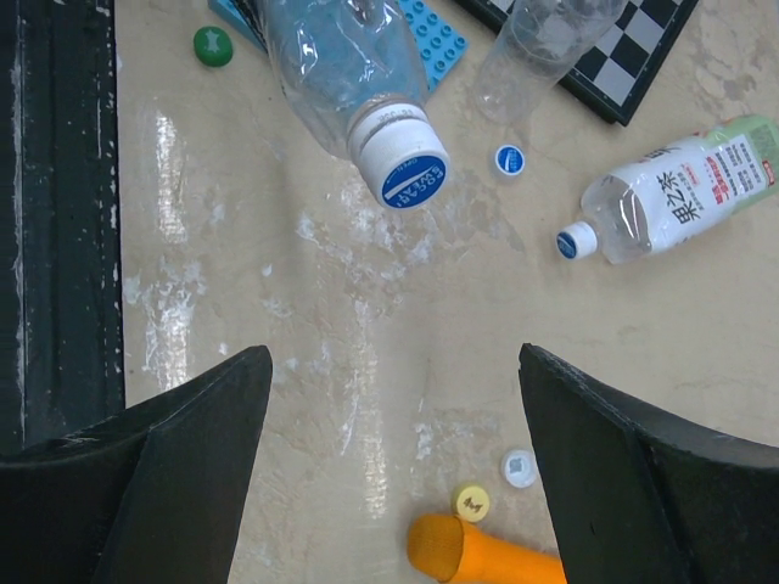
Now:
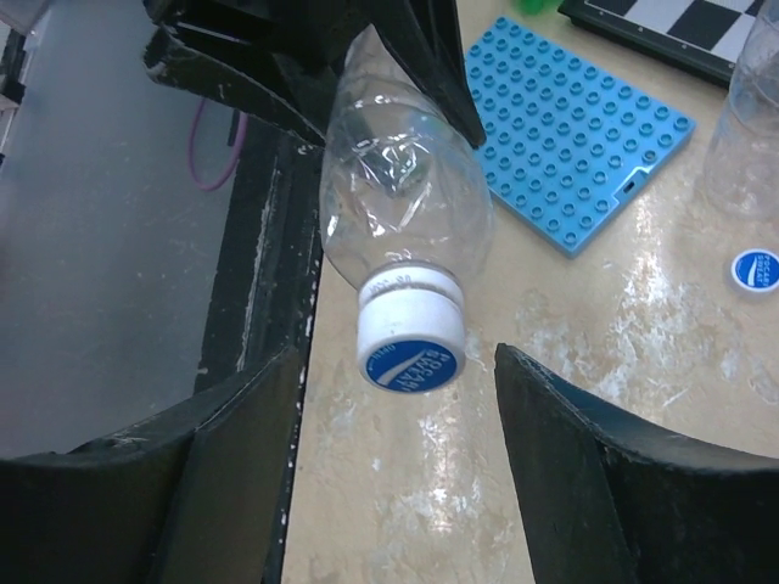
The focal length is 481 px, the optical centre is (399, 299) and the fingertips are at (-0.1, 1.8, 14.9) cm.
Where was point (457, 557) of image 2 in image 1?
[315, 411]
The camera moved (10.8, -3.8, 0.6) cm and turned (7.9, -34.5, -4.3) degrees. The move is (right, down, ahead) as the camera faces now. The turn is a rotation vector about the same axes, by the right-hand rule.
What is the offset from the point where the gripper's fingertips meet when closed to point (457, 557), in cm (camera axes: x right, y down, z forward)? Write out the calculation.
In image 1: (315, 411)
Lens distortion: small
Corrected for the turn = (315, 411) rotated by (-7.9, 34.5, 4.3) degrees = (610, 502)
Parallax in x = 610 - 457 = 153 px
Pixels from centre = 610 - 399 = 211 px
Depth = (focal length * move right - pixels from centre * move ahead) / parallax = (481 * 10.8 - 211 * 0.6) / 153 = (5194.8 - 126.6) / 153 = 5068.2 / 153 = 33.1 cm
Right of the camera ~ 4.0 cm
Down from the camera ~ 18.0 cm
From the fingertips = (right, down, depth) - fingertips = (4.0, 18.0, 33.1) - (-0.1, 1.8, 14.9) = (4.1, 16.2, 18.2) cm
Between the fingers? no
